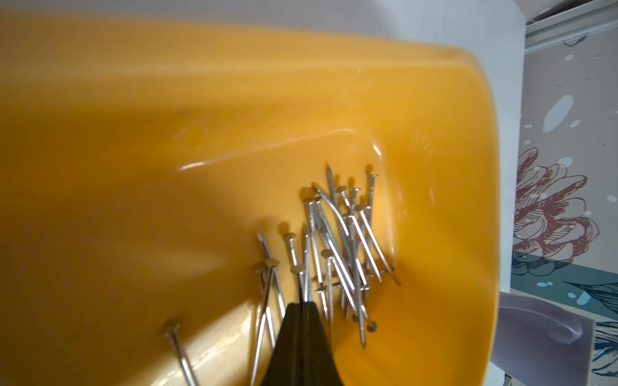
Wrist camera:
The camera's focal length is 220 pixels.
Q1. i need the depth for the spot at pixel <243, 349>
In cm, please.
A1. It's 10.2 cm away.

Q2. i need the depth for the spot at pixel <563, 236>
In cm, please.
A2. It's 44.0 cm away.

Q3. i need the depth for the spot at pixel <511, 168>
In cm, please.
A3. It's 39.9 cm away.

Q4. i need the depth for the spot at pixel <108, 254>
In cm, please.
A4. It's 7.0 cm away.

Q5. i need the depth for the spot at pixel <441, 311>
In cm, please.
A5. It's 14.2 cm away.

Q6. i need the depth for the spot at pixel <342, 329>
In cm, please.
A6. It's 14.2 cm away.

